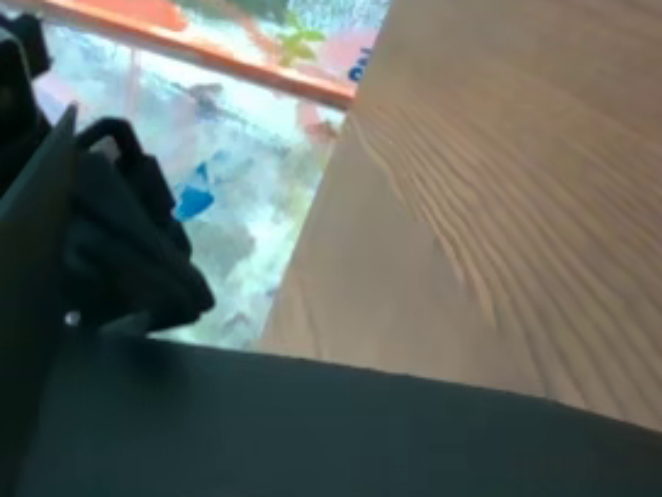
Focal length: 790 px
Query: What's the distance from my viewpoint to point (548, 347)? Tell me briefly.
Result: About 18.2 inches from the camera.
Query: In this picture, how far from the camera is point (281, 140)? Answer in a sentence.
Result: Its depth is about 48.5 inches.
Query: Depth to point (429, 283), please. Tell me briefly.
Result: Estimated at 24.8 inches.
